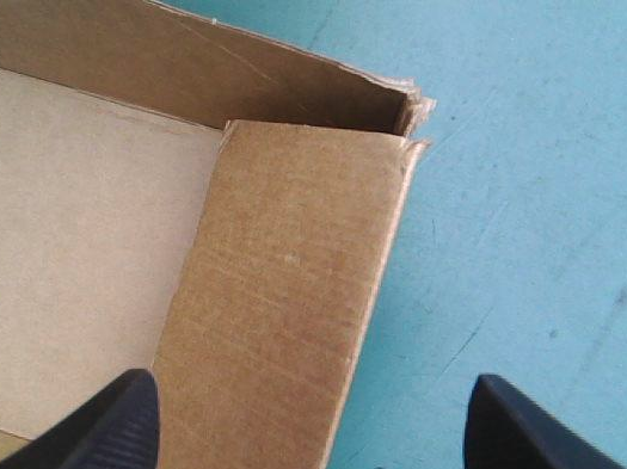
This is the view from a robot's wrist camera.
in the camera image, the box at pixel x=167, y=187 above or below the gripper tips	above
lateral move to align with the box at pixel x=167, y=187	left by 71 mm
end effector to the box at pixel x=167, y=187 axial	186 mm
